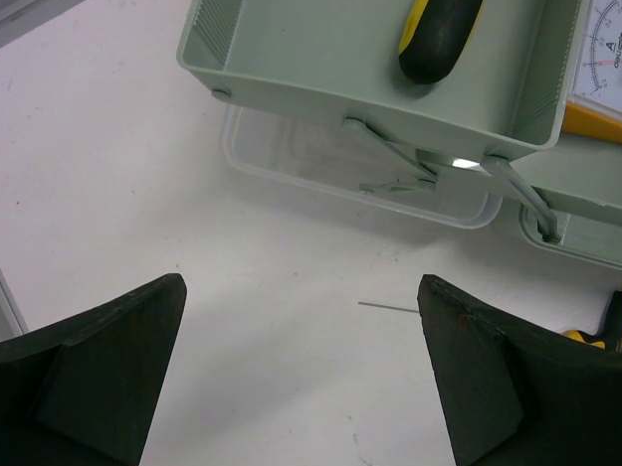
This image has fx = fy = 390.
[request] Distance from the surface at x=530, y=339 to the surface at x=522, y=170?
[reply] Approx. 0.210 m
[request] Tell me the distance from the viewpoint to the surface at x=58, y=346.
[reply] Approx. 0.079 m
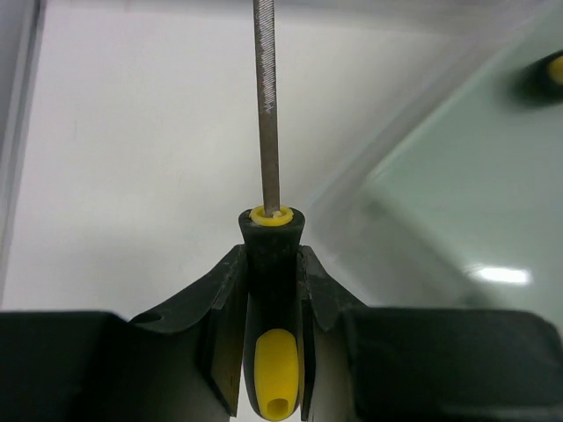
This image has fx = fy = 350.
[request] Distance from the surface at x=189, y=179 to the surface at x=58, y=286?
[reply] Approx. 0.171 m
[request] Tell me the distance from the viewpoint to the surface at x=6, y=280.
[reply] Approx. 0.346 m
